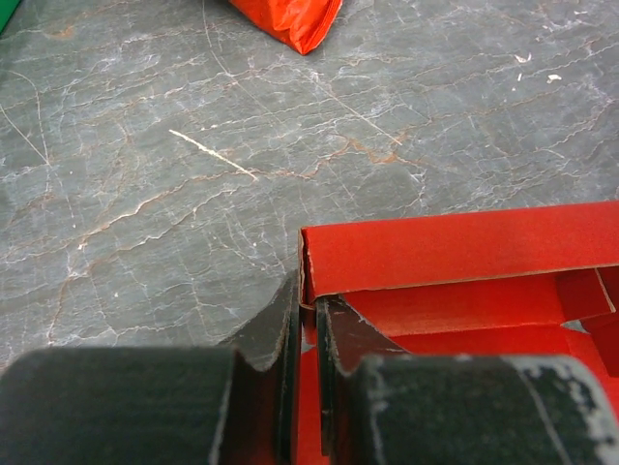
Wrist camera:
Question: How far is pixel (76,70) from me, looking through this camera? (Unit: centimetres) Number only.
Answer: 26.1

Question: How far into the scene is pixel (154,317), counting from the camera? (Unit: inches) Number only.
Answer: 7.3

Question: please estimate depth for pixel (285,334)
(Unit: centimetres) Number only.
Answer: 9.2

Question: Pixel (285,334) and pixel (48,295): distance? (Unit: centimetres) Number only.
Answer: 16.3

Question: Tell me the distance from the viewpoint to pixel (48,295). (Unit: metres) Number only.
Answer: 0.191

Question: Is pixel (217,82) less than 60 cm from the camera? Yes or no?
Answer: yes

